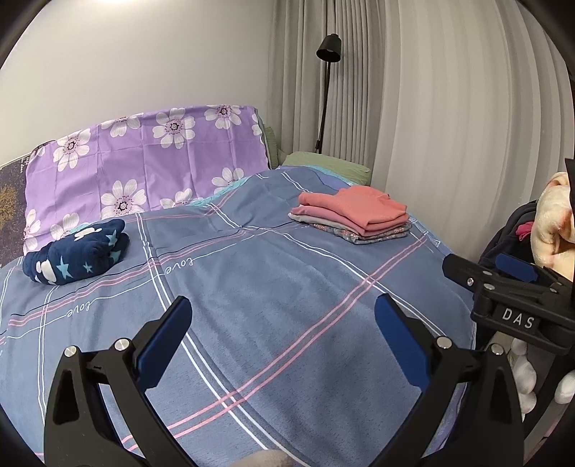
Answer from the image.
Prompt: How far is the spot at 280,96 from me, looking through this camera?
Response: approximately 140.8 cm

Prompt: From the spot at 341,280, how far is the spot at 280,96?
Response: approximately 151.0 cm

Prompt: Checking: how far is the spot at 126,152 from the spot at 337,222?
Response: approximately 102.5 cm

